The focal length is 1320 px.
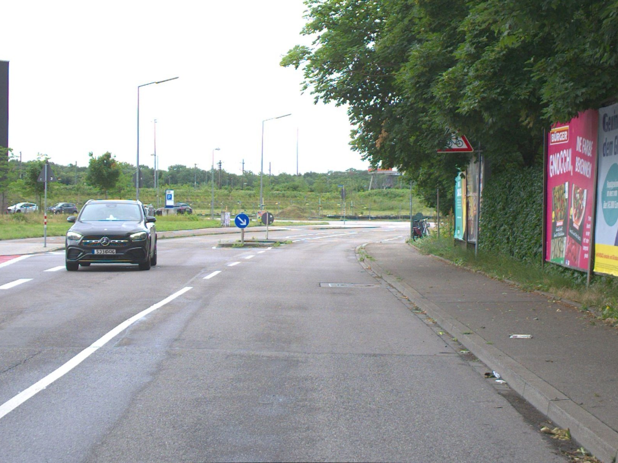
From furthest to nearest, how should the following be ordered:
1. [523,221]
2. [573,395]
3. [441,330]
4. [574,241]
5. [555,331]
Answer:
1. [523,221]
2. [574,241]
3. [441,330]
4. [555,331]
5. [573,395]

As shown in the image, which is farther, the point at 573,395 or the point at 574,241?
the point at 574,241

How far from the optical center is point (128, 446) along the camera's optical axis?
26.9 feet

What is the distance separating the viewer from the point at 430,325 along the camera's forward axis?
16857mm

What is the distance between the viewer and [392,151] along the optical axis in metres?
31.1

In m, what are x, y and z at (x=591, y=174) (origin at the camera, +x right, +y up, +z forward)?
(4.60, 0.92, 21.58)

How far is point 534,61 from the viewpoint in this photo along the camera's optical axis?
1707 centimetres

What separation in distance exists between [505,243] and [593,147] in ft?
28.2

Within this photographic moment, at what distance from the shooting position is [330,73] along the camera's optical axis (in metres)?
29.5

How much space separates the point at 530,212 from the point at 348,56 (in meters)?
5.16

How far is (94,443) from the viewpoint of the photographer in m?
8.15

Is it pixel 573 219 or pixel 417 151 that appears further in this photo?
pixel 417 151

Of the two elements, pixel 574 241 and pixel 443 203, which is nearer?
pixel 574 241

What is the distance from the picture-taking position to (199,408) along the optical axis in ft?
31.6

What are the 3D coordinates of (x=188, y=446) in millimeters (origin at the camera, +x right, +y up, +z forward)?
(-751, -1330, 8239)

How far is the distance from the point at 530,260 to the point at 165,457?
1904 centimetres

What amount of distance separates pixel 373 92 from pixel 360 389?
20475mm

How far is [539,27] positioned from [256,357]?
464cm

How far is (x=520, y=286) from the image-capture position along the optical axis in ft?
75.0

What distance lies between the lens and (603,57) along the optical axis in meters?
14.8

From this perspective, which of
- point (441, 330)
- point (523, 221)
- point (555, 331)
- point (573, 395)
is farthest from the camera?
point (523, 221)

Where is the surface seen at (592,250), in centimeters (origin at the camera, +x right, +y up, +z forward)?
(457, -31, 2141)

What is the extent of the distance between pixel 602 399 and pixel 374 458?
8.19 feet
